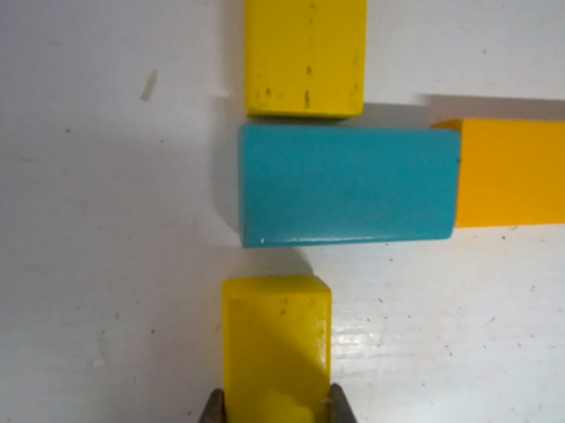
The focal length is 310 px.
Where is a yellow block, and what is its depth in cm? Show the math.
Pixel: (278, 312)
Endpoints: (225, 392), (328, 392)
Size in the image = 328 - 225 = 103 px
Actual size ≈ 2.8 cm
Depth = focal length · actual size / size in the image = 310 · 2.8 / 103 = 8.4 cm
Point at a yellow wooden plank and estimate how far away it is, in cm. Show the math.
Pixel: (541, 173)
Endpoints: (533, 121), (537, 224)
Size in the image = √((537 - 533)² + (224 - 121)²) = 103 px
Actual size ≈ 2.8 cm
Depth = focal length · actual size / size in the image = 310 · 2.8 / 103 = 8.4 cm
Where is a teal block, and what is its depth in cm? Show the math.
Pixel: (333, 184)
Endpoints: (239, 185), (457, 185)
Size in the image = 457 - 239 = 218 px
Actual size ≈ 5.9 cm
Depth = focal length · actual size / size in the image = 310 · 5.9 / 218 = 8.4 cm
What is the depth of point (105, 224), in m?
0.085
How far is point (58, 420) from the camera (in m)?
0.091
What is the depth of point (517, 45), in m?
0.097
